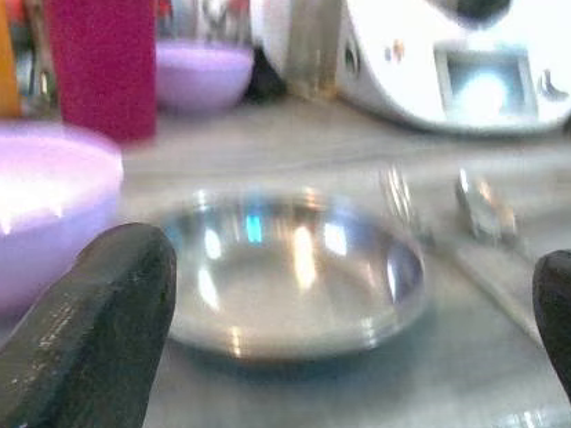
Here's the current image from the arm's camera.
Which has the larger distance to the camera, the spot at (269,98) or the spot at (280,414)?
The spot at (269,98).
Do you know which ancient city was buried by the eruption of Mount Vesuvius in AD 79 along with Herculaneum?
Pompeii was buried by that eruption along with Herculaneum.
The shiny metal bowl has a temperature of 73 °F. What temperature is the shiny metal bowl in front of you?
The shiny metal bowl is at 73 °F.
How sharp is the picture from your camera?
The picture is quite blurry, with most of the scene out of focus.
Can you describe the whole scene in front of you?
A shiny metal bowl sits on a grey surface between two dark gripper fingers, with metal utensils to its right. Pale purple bowls and a tall magenta object are on the left. A white appliance with a small display is at the back right.
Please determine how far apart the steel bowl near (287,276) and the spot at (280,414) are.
Approximately 9.1 centimeters.
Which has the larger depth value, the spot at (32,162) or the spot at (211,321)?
The spot at (32,162).
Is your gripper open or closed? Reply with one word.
Open
